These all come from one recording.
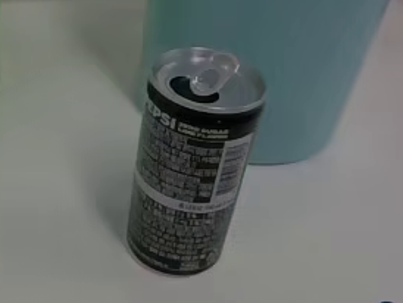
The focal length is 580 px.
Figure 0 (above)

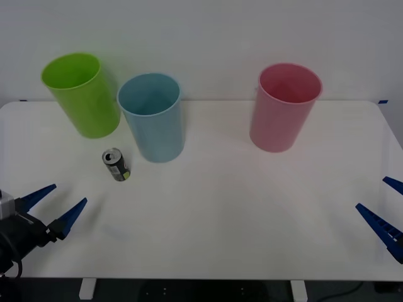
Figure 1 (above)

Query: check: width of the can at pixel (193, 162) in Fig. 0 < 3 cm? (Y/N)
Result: N
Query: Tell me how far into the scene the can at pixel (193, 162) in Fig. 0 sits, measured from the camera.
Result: approximately 24.8 cm
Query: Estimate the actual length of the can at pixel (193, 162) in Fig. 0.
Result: approximately 11.2 cm
